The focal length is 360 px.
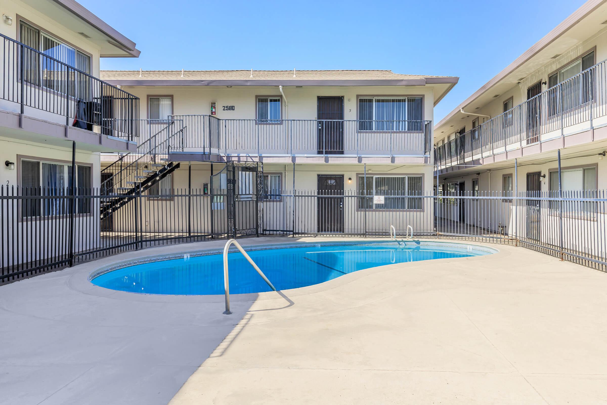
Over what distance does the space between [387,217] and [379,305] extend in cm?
1005

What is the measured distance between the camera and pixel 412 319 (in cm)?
470

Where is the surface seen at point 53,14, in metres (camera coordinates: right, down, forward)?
(-6.25, -4.69, 8.99)

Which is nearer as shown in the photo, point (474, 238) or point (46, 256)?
point (46, 256)

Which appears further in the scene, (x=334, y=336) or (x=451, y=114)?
(x=451, y=114)

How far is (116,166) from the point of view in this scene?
15.0m

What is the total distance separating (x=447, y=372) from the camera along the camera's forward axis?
324cm

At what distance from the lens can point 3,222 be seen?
7.04 meters

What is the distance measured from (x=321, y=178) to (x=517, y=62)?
805 centimetres

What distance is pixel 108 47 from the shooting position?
1132cm

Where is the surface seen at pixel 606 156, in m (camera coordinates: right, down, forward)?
(8.25, -1.26, 9.78)

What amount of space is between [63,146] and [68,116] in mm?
1737

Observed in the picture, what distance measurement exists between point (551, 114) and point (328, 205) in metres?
8.46

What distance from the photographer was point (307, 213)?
15547 millimetres

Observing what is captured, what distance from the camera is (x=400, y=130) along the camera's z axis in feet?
48.9

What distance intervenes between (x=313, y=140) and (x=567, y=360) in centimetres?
1250

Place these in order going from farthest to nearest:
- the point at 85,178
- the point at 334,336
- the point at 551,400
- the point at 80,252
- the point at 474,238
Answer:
the point at 474,238 → the point at 85,178 → the point at 80,252 → the point at 334,336 → the point at 551,400

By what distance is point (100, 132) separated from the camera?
10.3m

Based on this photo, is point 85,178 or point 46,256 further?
point 85,178

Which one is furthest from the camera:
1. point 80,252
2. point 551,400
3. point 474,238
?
point 474,238

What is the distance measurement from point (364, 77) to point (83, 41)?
33.1 ft

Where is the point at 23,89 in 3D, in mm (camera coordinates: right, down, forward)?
(-5998, -2421, 7707)

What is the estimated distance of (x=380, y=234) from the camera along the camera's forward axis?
14.5 m
